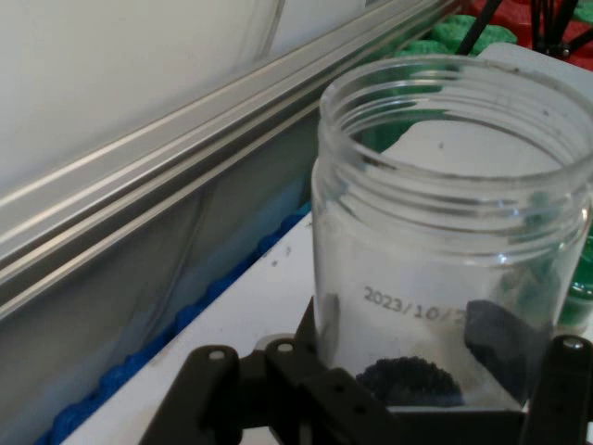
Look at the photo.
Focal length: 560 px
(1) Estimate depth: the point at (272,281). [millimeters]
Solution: 360 millimeters
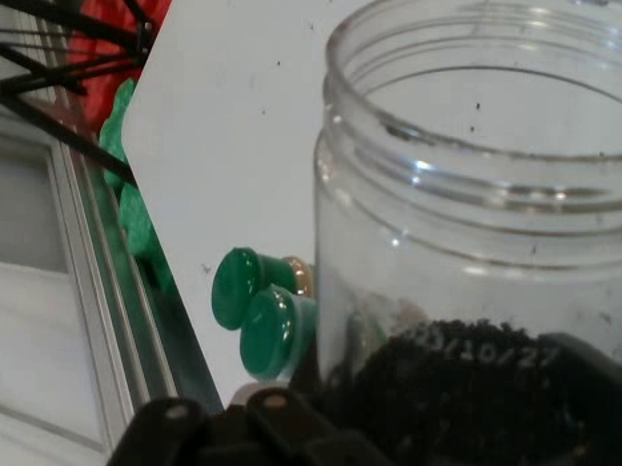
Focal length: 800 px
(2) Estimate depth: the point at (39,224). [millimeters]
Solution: 973 millimeters
